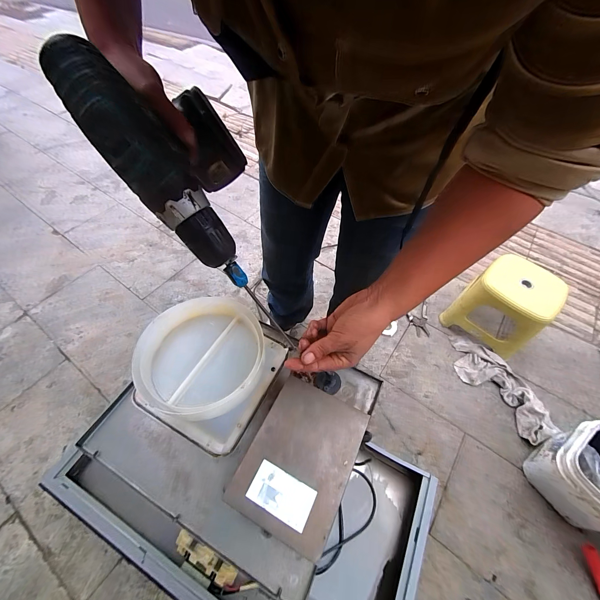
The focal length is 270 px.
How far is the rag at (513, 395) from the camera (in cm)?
93.3
